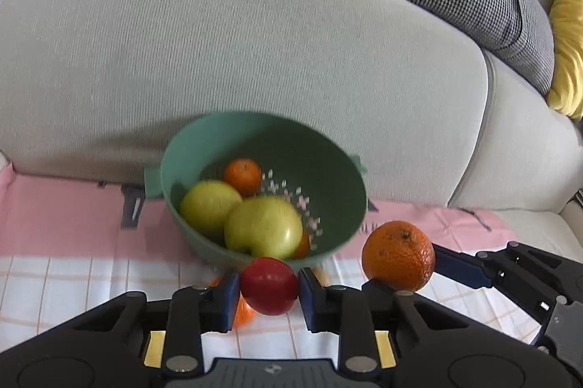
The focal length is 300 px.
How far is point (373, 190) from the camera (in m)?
0.453
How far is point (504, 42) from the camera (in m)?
0.398
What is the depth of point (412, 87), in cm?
37.9
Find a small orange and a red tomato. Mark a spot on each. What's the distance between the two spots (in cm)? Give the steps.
Small orange: pixel (397, 253), depth ~ 15.8 cm
Red tomato: pixel (267, 283), depth ~ 13.3 cm
Difference in the image plane ~ 7.2 cm
Depth difference = 15.8 - 13.3 = 2.5 cm
Distance = sqrt(difference in the image plane**2 + depth difference**2) = sqrt(7.2**2 + 2.5**2) = 7.6 cm
